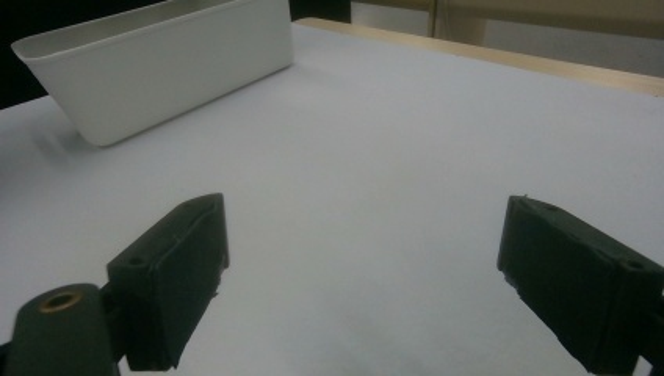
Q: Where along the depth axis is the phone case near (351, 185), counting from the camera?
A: Not in this picture
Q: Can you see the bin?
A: Yes
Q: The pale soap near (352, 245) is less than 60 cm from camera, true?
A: Not visible
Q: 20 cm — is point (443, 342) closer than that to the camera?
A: Yes
